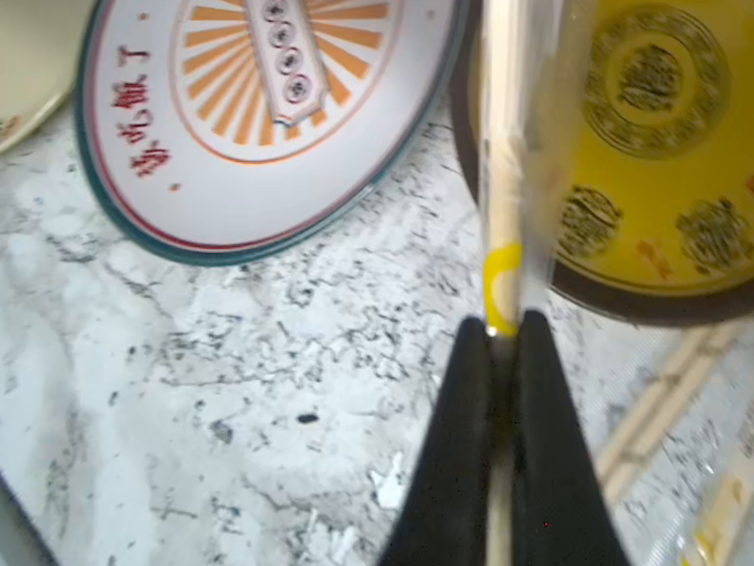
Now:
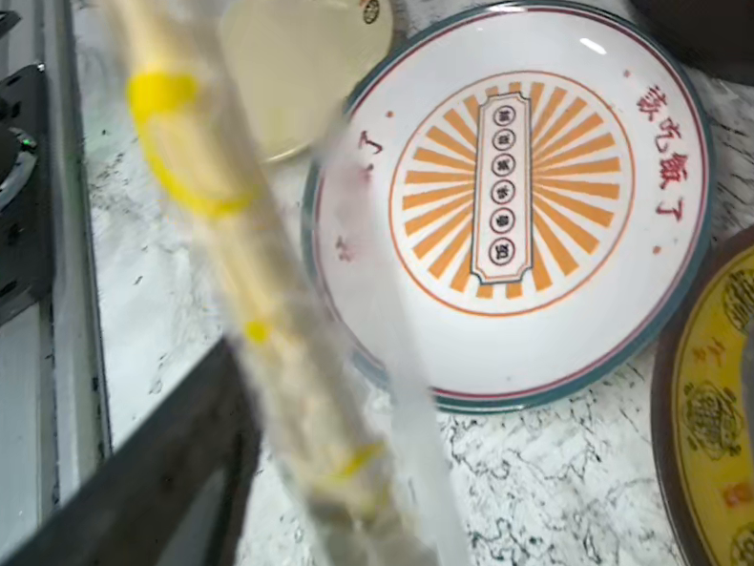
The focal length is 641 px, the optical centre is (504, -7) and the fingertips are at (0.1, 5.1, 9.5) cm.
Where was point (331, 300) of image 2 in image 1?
[141, 217]
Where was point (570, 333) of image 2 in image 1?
[377, 125]
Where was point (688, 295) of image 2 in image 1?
[465, 37]
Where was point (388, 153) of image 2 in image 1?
[157, 54]
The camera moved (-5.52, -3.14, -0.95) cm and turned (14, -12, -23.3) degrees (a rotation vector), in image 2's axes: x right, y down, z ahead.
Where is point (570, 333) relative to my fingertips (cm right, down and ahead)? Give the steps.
Same point in image 1: (377, 125)
Lens distortion: small
Corrected for the turn = (377, 125) rotated by (-14, 12, 23.3) degrees = (430, 251)
Parallax in x = 430 − 570 = -140 px
Pixels from centre = 430 − 504 = -74 px
Depth = (focal length × move right − pixels from centre × move ahead) / parallax = (641 × (-5.52) − (-74) × (-0.95)) / (-140) = (-3538.32 − 70.3) / (-140) = -3608.62 / (-140) = 25.8 cm
Right of the camera ≈ 2.6 cm
Down from the camera ≈ 12.8 cm
Offset = (right, down, depth) − fingertips = (2.6, 12.8, 25.8) − (0.1, 5.1, 9.5) = (2.5, 7.7, 16.3) cm
Between the fingers? no
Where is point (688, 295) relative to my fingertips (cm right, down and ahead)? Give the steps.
Same point in image 1: (465, 37)
Lens distortion: small
Corrected for the turn = (465, 37) rotated by (-14, 12, 23.3) degrees = (550, 205)
Parallax in x = 550 − 688 = -138 px
Pixels from centre = 550 − 504 = 46 px
Depth = (focal length × move right − pixels from centre × move ahead) / parallax = (641 × (-5.52) − 46 × (-0.95)) / (-138) = (-3538.32 − (-43.7)) / (-138) = -3494.62 / (-138) = 25.3 cm
Right of the camera ≈ 7.3 cm
Down from the camera ≈ 11.2 cm
Offset = (right, down, depth) − fingertips = (7.3, 11.2, 25.3) − (0.1, 5.1, 9.5) = (7.2, 6.1, 15.8) cm
Between the fingers? no
